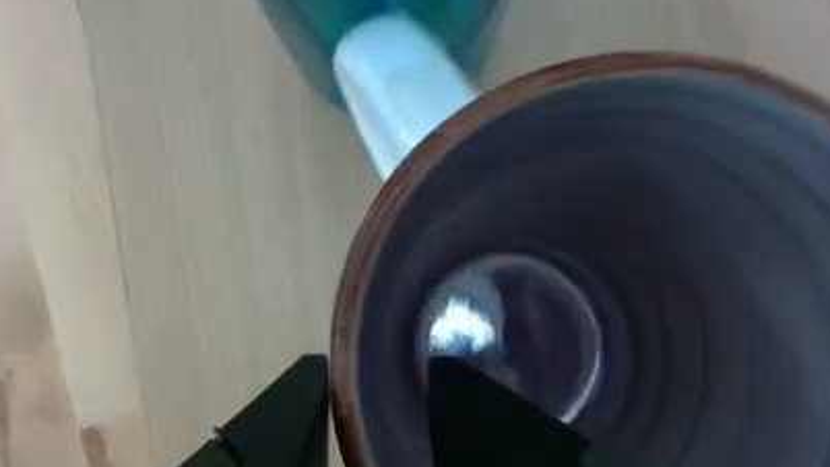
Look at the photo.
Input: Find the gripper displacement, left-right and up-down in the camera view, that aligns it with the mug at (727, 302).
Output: Right: 6.3 cm, then up: 0.9 cm
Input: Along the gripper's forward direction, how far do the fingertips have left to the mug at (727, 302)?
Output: 1.3 cm
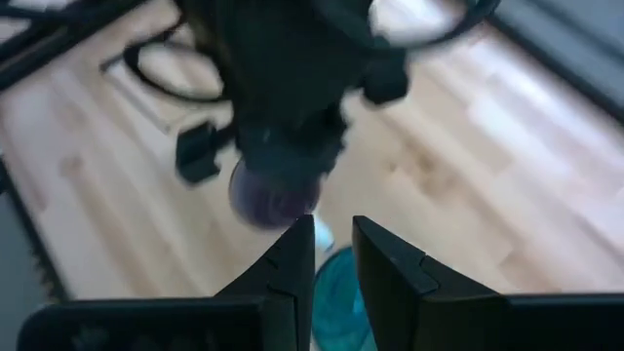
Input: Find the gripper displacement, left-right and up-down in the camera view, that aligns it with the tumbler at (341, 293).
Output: Right: 2.4 cm, then down: 19.8 cm
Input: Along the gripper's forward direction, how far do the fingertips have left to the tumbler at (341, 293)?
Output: 19.4 cm
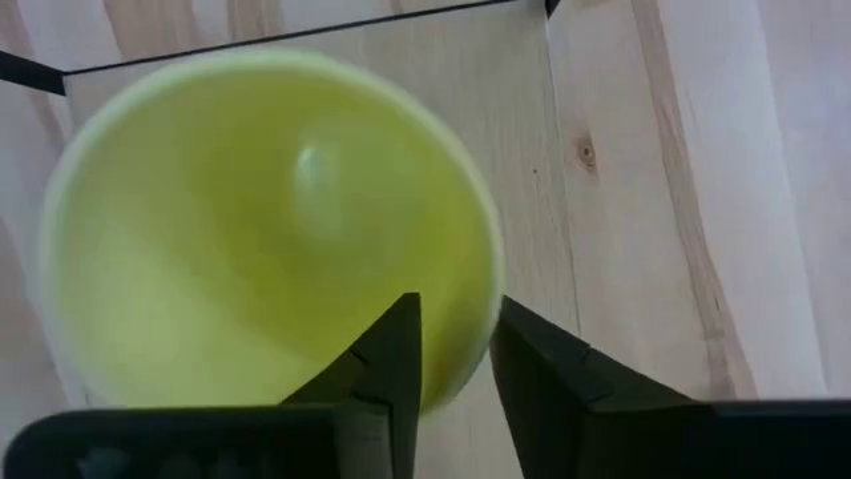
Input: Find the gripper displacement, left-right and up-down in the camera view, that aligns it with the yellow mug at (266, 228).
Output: Left: 6.2 cm, then up: 0.9 cm
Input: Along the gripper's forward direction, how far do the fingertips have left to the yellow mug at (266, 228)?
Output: 3.7 cm
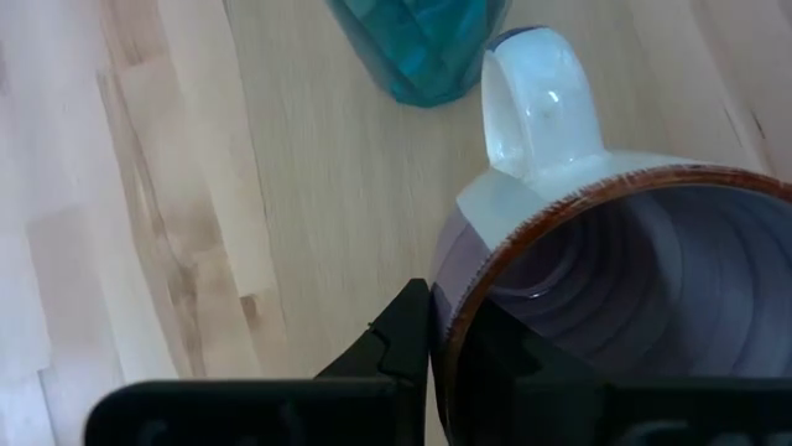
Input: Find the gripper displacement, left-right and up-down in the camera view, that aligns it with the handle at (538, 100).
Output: Right: 2.1 cm, then up: 5.1 cm
